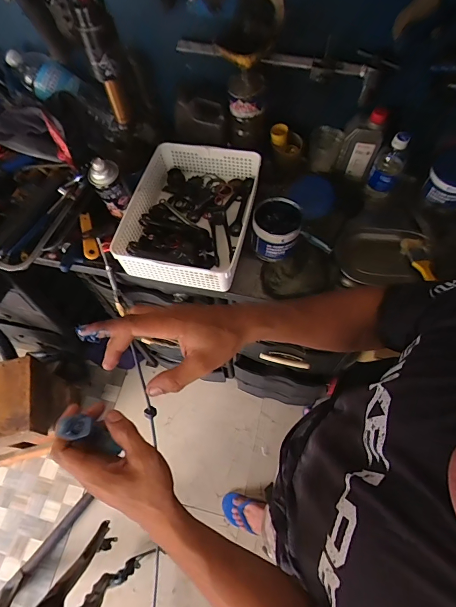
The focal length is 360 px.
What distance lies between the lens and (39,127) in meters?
0.792

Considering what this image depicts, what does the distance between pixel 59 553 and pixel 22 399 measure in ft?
2.107

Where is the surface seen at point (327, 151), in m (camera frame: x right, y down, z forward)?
(0.227, -0.348, 0.834)

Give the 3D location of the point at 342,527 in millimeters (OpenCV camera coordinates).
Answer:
(90, 176, 287)

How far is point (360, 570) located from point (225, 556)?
0.587 ft

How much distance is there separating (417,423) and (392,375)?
6.8cm

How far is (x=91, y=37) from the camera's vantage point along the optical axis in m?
0.496

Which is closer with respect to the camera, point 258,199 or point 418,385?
point 418,385

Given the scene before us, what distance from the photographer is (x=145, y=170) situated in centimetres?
80.6

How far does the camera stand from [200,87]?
78.1 cm

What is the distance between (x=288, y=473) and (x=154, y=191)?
2.114 ft

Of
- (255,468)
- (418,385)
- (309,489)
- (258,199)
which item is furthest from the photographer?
(255,468)

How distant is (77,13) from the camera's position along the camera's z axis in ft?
1.569

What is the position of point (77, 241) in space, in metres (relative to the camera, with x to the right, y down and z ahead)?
(-0.336, -0.138, 0.814)

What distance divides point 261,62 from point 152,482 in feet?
2.417

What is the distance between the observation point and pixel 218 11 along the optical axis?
0.652 meters

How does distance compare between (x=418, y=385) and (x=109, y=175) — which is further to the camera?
(x=109, y=175)

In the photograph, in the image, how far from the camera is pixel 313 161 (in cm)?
87.7

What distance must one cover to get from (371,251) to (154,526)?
2.202 feet

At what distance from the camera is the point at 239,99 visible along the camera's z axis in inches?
28.14

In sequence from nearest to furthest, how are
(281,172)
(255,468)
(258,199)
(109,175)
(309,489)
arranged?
(309,489) < (109,175) < (258,199) < (281,172) < (255,468)

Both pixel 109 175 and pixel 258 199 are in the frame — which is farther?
pixel 258 199

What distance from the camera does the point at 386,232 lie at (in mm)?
812
